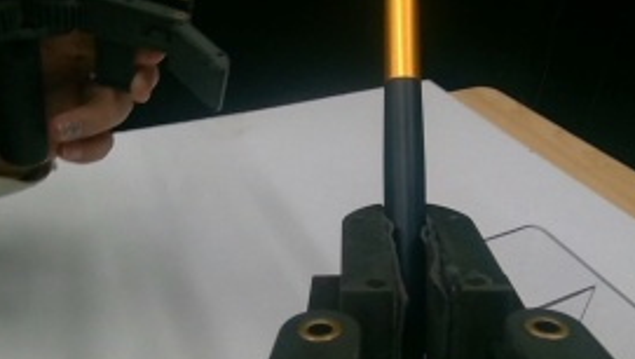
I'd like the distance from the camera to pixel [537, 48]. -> 1434 millimeters
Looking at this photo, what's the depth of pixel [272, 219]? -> 422 millimeters
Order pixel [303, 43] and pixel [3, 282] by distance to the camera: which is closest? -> pixel [3, 282]
